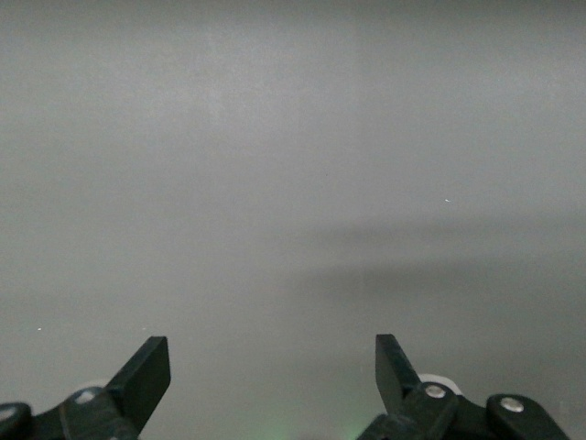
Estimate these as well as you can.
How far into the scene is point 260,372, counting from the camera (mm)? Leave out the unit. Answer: 626
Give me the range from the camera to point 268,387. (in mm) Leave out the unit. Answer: 632
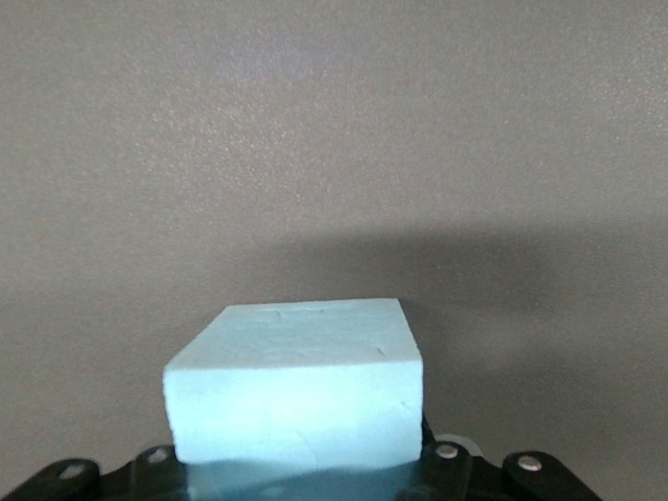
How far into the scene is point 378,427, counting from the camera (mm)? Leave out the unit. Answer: 104
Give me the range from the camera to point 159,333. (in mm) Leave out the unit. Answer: 164
